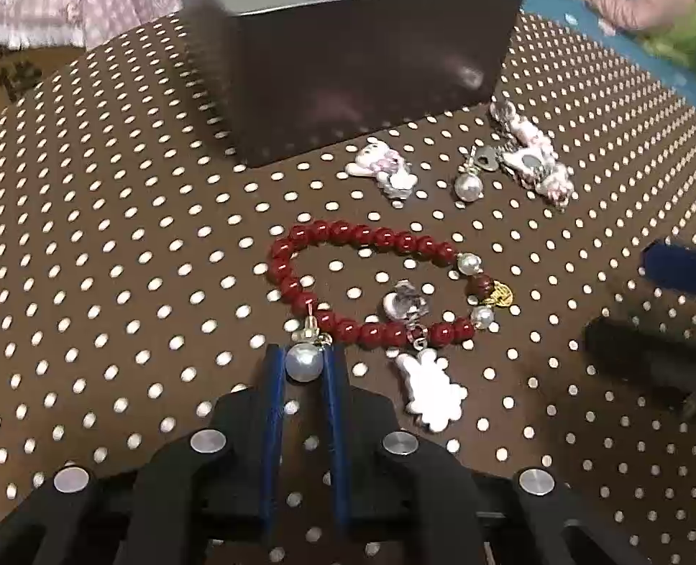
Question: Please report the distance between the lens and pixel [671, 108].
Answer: Roughly 25.7 cm

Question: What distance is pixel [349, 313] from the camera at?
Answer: Roughly 14.5 cm

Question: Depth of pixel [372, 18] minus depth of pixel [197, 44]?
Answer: Roughly -3.5 cm

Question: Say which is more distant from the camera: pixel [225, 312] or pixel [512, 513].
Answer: Pixel [225, 312]

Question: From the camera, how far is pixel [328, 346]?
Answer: Roughly 12.3 cm

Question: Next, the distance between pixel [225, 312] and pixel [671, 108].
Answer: Roughly 34.4 cm

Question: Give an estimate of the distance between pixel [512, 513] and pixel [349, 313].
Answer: Roughly 8.8 cm

